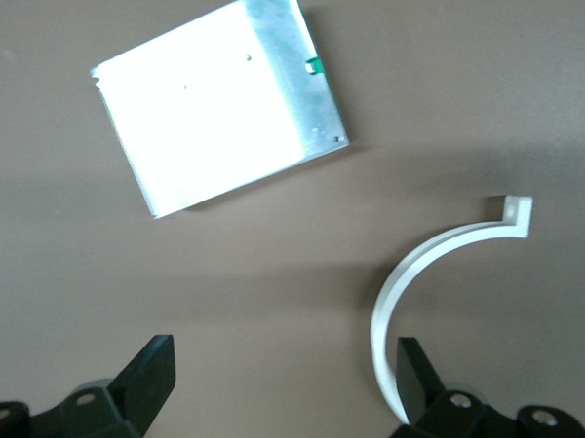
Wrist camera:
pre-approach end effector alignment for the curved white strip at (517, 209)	Right by 13.8 cm / up by 5.9 cm.
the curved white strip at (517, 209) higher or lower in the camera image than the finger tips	Higher.
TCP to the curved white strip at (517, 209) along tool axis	7.2 cm.
